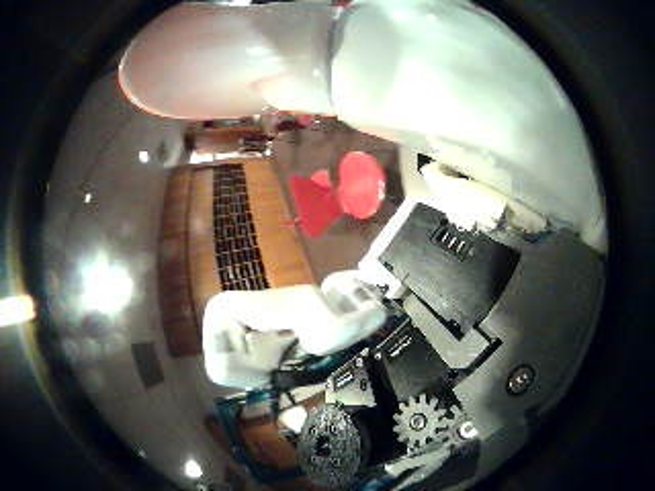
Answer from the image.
Estimate depth: pixel 232,361.
0.18 m
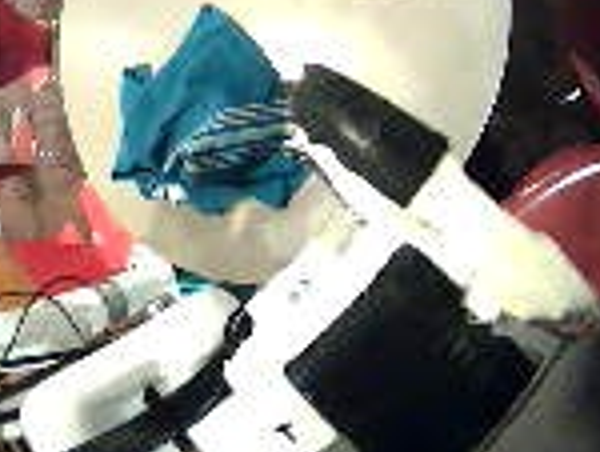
Estimate depth: pixel 222,54.
0.37 m
